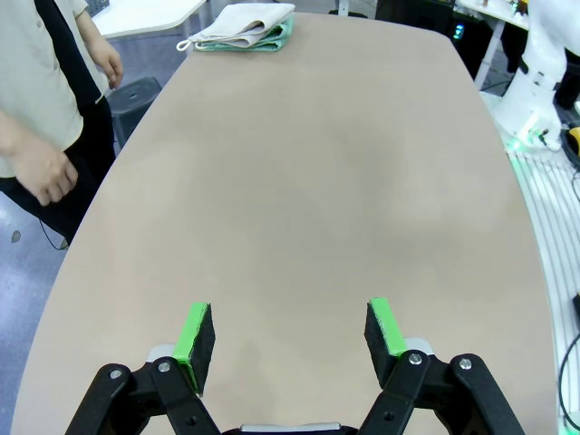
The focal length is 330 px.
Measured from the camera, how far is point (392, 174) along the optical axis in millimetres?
413

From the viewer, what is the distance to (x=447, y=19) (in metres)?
1.349

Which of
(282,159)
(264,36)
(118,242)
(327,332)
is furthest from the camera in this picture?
(264,36)

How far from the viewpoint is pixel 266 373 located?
278 mm

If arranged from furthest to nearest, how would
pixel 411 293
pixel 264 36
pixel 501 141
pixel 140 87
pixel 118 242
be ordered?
1. pixel 140 87
2. pixel 264 36
3. pixel 501 141
4. pixel 118 242
5. pixel 411 293

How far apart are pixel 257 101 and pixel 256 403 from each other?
430mm

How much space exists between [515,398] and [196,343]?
33.3 centimetres

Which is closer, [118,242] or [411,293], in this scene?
[411,293]

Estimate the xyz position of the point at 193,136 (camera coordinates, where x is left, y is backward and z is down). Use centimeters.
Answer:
(13.8, -45.4, -12.7)

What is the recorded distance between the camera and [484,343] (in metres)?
0.286

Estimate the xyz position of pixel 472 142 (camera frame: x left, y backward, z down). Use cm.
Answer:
(-29.2, -45.6, -12.9)

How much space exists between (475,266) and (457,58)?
1.815ft

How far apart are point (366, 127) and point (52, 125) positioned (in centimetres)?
56.4

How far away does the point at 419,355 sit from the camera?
93 mm

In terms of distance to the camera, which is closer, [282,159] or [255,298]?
[255,298]

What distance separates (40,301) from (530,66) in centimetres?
197.4

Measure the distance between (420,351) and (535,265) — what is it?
1.193 ft

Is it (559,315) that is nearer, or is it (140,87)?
(559,315)

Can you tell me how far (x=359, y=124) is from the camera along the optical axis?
1.538ft

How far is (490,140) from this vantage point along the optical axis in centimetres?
46.2

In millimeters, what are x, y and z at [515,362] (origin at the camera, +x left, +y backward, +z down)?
(-243, -270, 149)

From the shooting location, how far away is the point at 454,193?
396 mm

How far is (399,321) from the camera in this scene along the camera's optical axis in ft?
0.993
